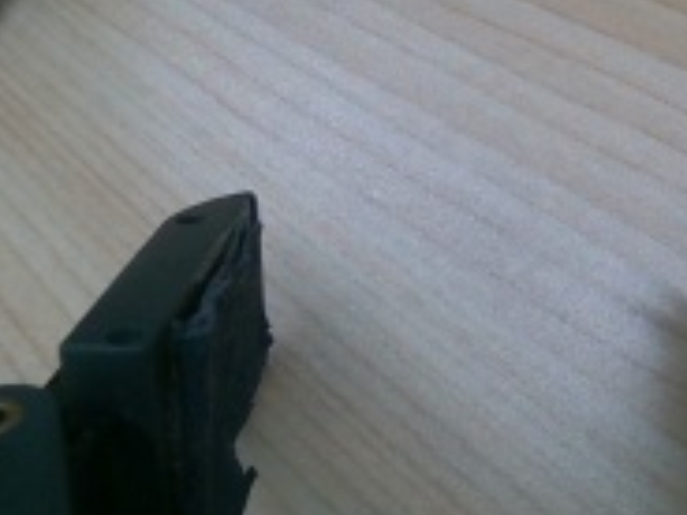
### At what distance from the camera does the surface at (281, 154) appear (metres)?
0.125 m

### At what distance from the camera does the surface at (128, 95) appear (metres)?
0.133 m

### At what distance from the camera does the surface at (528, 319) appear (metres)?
0.110 m

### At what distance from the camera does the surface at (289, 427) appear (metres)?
0.107 m

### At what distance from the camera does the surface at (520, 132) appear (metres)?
0.123 m

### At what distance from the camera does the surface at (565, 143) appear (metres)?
0.122 m

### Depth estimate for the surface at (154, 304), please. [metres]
0.070 m

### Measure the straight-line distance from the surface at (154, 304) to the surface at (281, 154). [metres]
0.059 m

